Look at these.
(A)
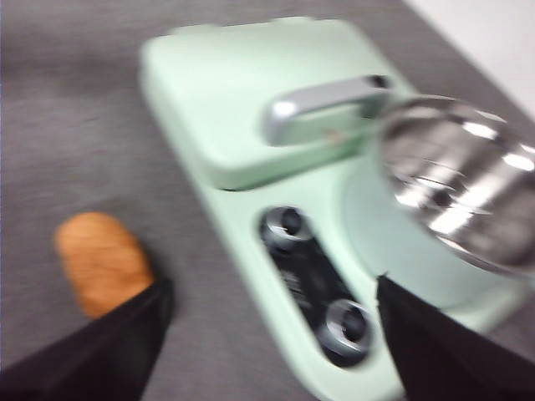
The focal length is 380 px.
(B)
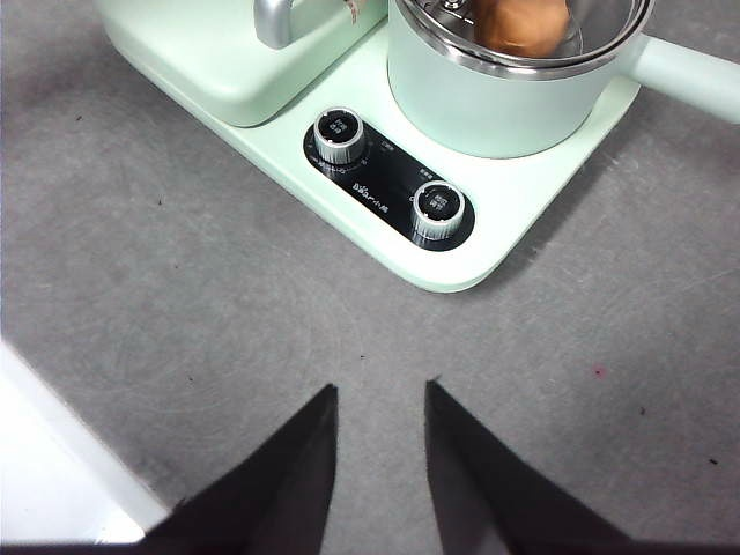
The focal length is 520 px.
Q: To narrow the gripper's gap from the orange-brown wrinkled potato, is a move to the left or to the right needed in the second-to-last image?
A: left
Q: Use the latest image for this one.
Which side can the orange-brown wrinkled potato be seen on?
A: right
